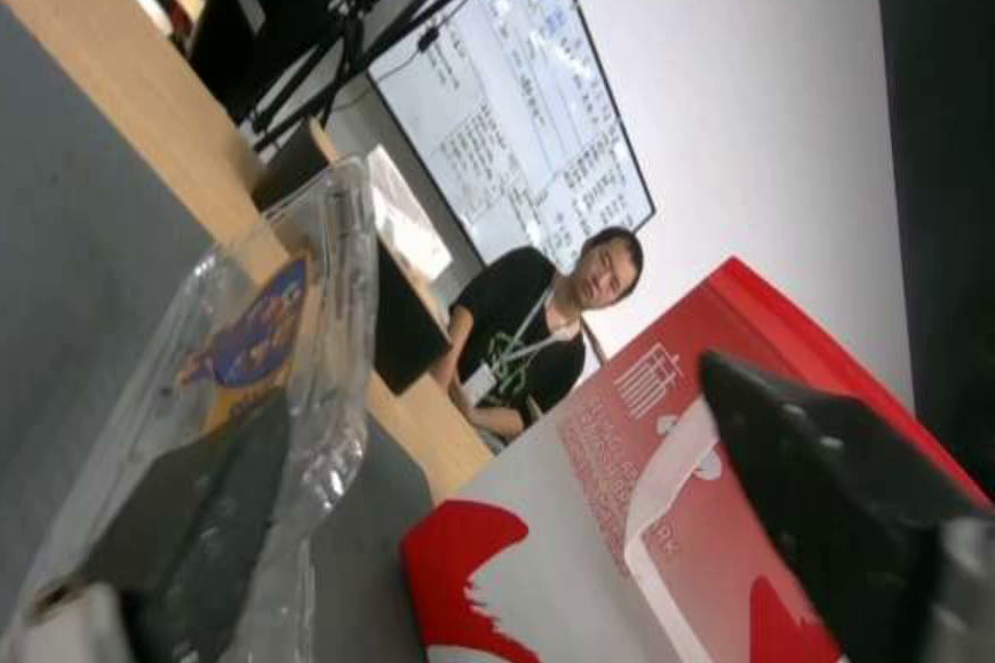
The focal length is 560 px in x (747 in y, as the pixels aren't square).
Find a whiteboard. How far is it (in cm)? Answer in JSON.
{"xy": [504, 110], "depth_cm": 232.1}
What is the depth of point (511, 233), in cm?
258.0
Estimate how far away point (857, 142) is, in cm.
284.5
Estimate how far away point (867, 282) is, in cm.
325.5
